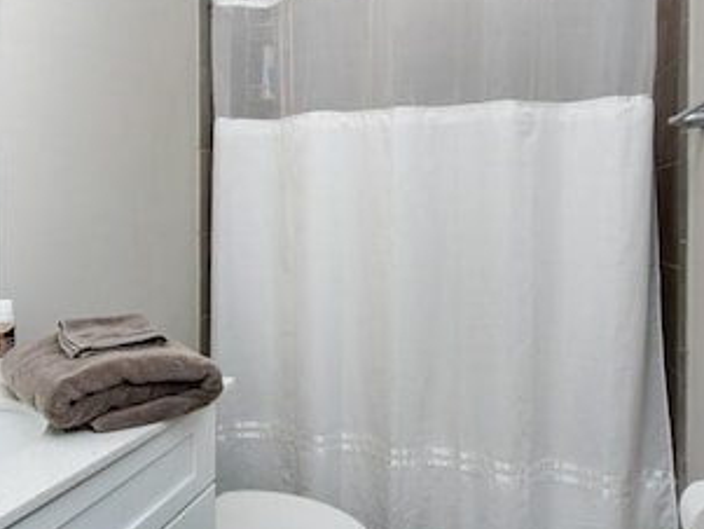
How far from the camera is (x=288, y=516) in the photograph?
1.49 m

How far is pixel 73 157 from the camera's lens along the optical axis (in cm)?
130

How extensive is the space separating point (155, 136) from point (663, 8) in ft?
4.79

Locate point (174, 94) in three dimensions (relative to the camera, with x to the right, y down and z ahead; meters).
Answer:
(-0.53, -0.50, 1.68)

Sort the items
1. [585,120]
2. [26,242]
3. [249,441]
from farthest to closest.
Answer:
[249,441] > [585,120] > [26,242]

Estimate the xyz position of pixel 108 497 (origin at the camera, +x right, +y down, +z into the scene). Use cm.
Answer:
(-33, 31, 78)

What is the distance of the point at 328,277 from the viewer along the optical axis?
1834 mm

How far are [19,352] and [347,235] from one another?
103 cm

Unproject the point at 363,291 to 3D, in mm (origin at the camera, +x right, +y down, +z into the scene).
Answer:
(23, 75, 1825)

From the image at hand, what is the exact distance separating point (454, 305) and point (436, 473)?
504mm

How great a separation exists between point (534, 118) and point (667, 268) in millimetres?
552

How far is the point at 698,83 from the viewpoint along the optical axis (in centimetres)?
144

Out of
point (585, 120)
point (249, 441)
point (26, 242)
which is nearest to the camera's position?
point (26, 242)

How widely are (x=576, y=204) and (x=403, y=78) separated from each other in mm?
594

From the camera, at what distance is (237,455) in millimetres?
1947

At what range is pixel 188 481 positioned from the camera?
0.99 m

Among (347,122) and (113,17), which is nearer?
(113,17)

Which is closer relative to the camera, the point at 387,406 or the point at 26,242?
the point at 26,242

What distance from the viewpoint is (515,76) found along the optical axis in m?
1.65

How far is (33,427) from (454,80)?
4.48 ft

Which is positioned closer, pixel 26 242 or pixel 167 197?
pixel 26 242

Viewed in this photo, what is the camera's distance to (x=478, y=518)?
5.94 ft

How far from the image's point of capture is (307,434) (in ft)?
6.18
